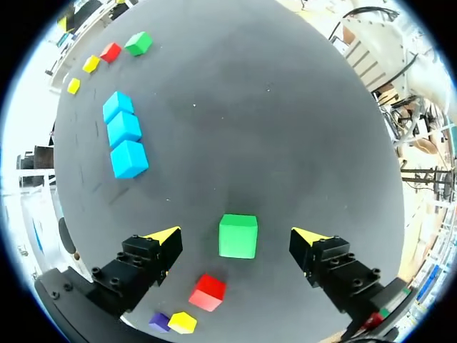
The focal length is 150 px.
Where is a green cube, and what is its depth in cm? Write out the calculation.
Position in the image: (238, 239)
Edge pixels: (218, 235), (257, 237)
Size in the image = sqrt((257 - 218)**2 + (237 - 235)**2) = 39 px
Actual size ~ 3.0 cm
Depth = focal length * actual size / size in the image = 150 * 3.0 / 39 = 11.5 cm
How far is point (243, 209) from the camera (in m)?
0.138
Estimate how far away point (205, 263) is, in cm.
14.3
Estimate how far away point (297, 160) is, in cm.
13.3
